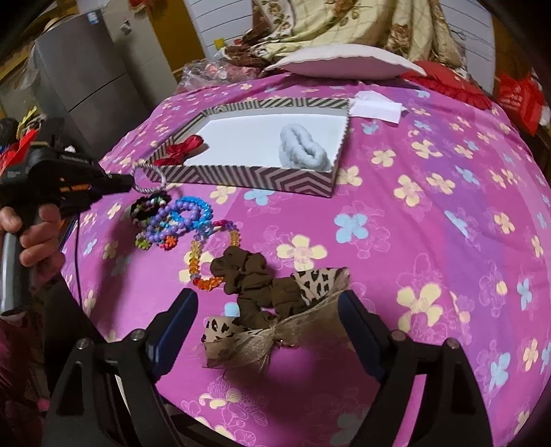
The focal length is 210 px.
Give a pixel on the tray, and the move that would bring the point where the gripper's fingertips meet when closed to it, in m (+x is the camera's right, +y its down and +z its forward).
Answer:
(248,173), offset (-0.022, -0.109, 0.112)

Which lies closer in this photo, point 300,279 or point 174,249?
point 300,279

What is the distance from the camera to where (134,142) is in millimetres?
577

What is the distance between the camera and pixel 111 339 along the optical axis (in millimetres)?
182

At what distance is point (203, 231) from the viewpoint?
231mm

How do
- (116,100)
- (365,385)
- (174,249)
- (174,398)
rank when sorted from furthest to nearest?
(116,100) → (174,249) → (174,398) → (365,385)

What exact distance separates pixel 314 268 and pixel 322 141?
207mm

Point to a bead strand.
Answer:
(206, 261)

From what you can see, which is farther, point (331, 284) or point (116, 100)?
point (116, 100)

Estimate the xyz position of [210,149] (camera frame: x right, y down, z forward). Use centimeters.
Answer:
(-10.2, -15.7, 35.5)

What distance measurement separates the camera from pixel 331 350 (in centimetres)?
14.0

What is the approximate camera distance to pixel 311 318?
0.412 feet

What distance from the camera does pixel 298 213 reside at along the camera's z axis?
0.736 ft

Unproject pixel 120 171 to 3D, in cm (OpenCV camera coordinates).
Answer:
(-36.1, -15.9, 41.7)

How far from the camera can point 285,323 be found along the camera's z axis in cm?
13.0

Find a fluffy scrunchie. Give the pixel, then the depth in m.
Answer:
[303,147], 0.226 m

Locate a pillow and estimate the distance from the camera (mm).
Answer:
(344, 63), 382 mm

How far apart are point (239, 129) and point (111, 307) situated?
0.378 metres

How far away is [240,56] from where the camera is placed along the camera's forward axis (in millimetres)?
728

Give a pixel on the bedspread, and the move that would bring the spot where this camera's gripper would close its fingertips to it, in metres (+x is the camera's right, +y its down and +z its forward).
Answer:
(413,213), offset (0.157, -0.059, 0.056)

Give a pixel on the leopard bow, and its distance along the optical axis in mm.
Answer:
[275,326], 135 mm

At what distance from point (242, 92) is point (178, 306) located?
0.697 meters

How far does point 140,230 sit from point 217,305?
185mm
